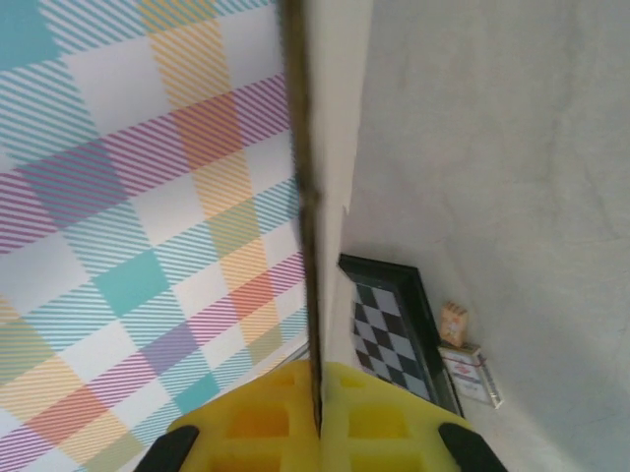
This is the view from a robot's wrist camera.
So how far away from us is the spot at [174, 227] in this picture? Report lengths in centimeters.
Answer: ~56.3 centimeters.
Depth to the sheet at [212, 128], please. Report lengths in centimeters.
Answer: ~52.3 centimeters.
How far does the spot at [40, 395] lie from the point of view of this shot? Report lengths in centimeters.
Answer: ~55.2 centimeters.
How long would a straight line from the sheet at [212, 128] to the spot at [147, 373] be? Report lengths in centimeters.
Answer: ~44.0 centimeters.
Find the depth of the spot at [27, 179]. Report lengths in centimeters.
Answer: ~41.1 centimeters.
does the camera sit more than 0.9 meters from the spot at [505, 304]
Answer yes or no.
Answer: No.
